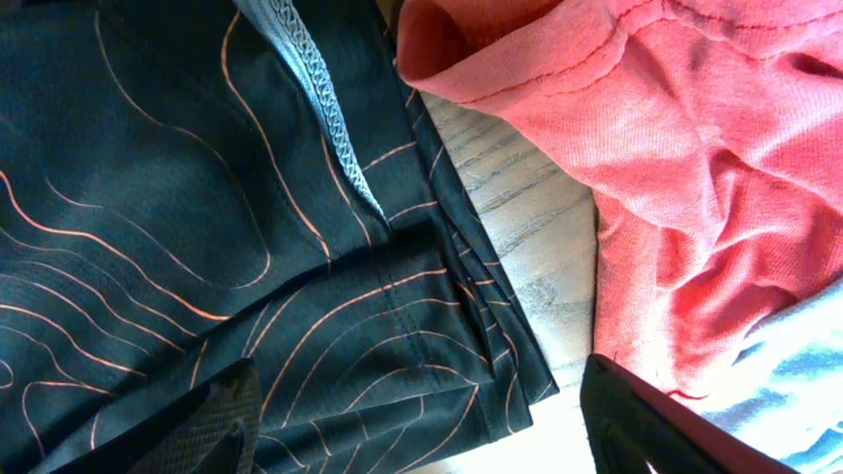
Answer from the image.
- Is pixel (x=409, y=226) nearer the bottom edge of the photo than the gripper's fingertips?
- No
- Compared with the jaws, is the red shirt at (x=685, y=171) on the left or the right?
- Right
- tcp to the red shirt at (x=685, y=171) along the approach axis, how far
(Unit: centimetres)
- 3.7 centimetres
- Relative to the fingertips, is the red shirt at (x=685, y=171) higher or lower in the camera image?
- Higher
